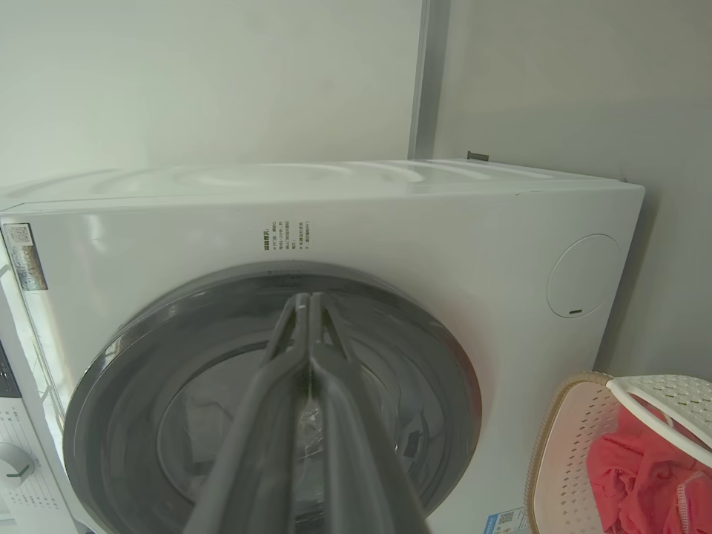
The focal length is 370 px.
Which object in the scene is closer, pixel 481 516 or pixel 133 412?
pixel 133 412

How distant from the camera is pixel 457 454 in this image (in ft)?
1.57

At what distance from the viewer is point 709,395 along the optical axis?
386mm

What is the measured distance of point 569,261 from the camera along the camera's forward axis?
18.55 inches

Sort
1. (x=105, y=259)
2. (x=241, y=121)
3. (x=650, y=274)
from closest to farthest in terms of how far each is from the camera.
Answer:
(x=105, y=259)
(x=650, y=274)
(x=241, y=121)

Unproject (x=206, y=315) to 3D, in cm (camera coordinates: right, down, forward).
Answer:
(-15.3, 4.9, 35.9)

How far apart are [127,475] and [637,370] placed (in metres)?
0.67

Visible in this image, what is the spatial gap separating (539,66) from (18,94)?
1103mm

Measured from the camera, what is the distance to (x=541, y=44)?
0.69 metres

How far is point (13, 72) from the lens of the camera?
768mm

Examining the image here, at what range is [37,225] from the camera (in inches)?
12.80

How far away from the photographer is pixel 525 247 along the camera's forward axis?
45.2cm

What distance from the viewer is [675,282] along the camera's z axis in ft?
1.52

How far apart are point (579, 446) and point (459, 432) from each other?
0.481 ft

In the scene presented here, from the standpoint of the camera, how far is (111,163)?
2.863 ft

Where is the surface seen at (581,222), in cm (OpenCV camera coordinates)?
(26.9, -5.2, 46.2)

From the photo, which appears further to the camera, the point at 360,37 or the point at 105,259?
the point at 360,37

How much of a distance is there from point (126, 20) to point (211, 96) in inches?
9.06

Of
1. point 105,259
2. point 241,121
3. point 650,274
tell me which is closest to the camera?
point 105,259

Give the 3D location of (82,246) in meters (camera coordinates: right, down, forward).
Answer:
(-0.270, -0.021, 0.339)

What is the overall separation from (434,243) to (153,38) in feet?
2.76

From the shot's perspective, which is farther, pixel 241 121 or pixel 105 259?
pixel 241 121

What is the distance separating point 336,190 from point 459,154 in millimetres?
663
